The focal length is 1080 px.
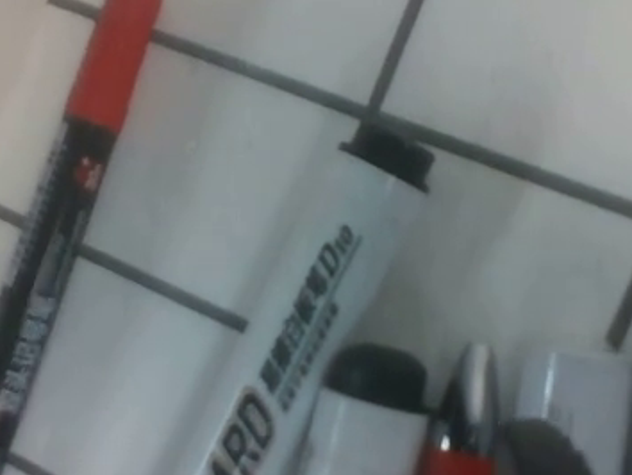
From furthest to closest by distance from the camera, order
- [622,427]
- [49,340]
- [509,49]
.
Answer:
[49,340]
[509,49]
[622,427]

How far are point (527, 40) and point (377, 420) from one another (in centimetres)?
6.4

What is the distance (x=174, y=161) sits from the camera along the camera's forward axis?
0.192 meters

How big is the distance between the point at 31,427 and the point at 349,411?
69 millimetres

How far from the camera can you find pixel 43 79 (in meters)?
0.203

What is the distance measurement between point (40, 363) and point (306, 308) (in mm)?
60

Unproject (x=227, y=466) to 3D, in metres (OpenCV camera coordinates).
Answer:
(-0.014, 0.036, 0.168)

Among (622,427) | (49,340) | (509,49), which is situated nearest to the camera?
(622,427)

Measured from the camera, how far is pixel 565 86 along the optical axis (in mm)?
169

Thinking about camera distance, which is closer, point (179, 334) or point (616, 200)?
point (616, 200)

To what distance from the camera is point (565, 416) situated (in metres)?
0.152

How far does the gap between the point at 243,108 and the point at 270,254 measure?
0.026 meters

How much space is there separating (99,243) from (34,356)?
0.024 meters

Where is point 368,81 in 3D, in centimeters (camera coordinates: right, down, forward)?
(0.9, -2.6, 18.1)

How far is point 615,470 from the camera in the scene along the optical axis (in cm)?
15.1

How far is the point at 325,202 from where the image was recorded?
16.7 centimetres

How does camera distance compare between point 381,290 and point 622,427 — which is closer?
point 622,427

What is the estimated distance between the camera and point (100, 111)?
192mm

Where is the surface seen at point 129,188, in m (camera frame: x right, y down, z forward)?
(-0.034, -0.009, 0.195)

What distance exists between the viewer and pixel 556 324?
0.165 m

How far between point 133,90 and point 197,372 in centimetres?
5.3

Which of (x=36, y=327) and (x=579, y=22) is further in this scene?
(x=36, y=327)

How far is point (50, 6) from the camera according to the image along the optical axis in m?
0.204
